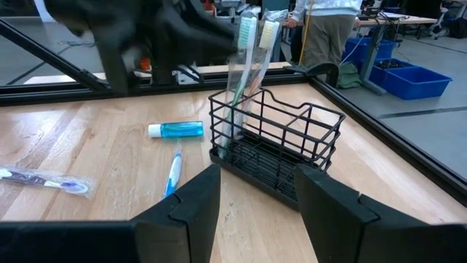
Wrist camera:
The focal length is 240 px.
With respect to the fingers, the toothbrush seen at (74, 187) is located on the left.
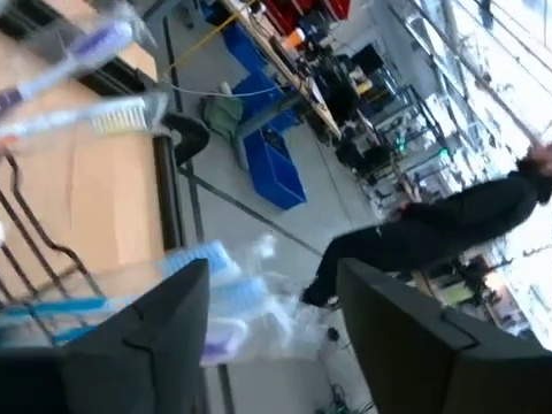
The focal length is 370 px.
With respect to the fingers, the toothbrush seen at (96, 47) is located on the left.
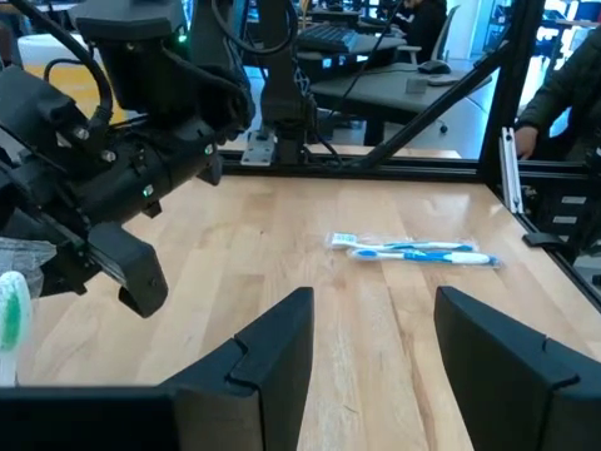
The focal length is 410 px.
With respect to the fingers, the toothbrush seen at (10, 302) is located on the left.
